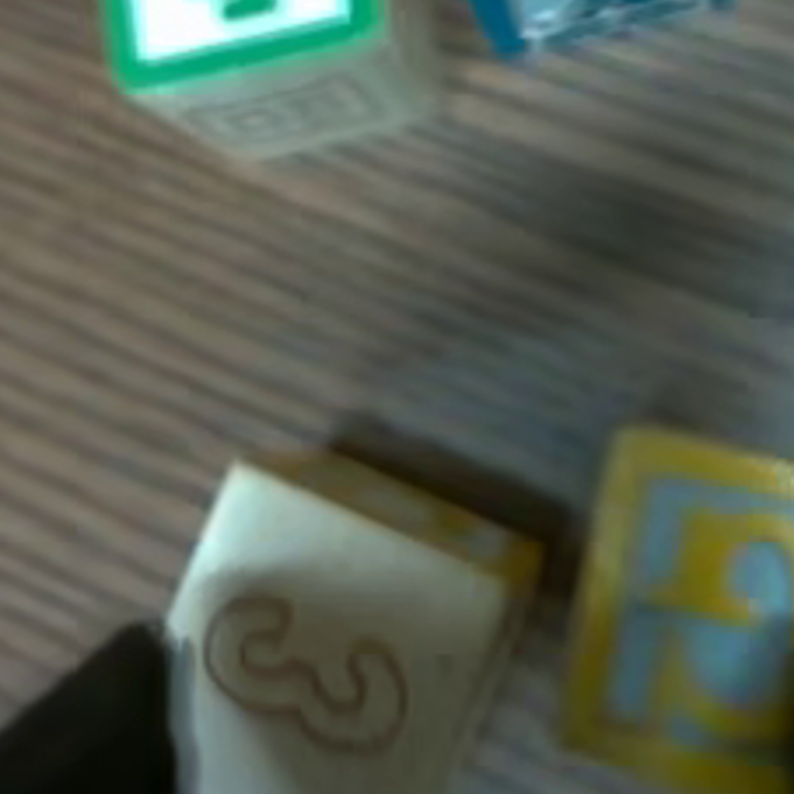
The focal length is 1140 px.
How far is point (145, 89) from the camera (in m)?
0.116
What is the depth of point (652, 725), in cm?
9.9
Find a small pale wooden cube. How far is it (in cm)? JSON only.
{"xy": [358, 589], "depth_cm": 10.5}
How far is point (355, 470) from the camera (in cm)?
13.3
